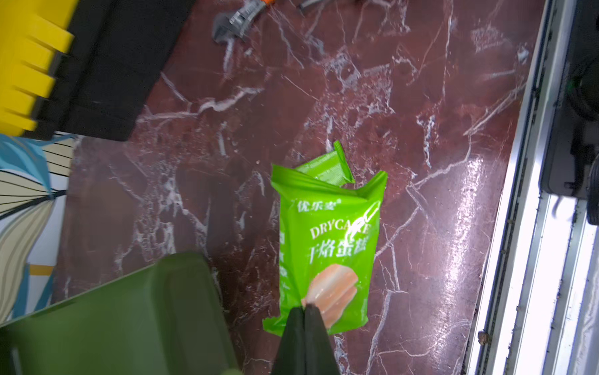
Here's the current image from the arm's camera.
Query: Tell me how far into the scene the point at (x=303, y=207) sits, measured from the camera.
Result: 8.3 centimetres
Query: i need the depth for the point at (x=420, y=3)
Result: 26.8 centimetres
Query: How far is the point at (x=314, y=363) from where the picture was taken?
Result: 6.3 centimetres
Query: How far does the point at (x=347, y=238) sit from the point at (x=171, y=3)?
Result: 42.3 centimetres
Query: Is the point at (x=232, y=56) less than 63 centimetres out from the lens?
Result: Yes
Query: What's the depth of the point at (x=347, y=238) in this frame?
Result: 9.0 centimetres
